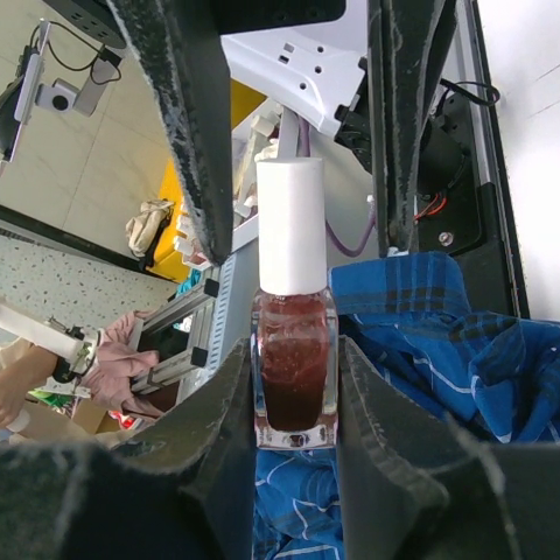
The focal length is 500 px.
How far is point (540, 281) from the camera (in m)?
0.395
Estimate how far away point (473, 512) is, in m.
0.041
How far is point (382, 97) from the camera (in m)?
0.105
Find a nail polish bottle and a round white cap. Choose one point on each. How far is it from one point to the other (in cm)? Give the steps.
Nail polish bottle: pixel (295, 320), depth ≈ 11.3 cm
Round white cap: pixel (288, 177), depth ≈ 10.8 cm
Difference in the image plane ≈ 3.1 cm
Depth difference = 11.3 - 10.8 = 0.5 cm
Distance = √(difference in the image plane² + depth difference²) = √(3.1² + 0.5²) = 3.1 cm
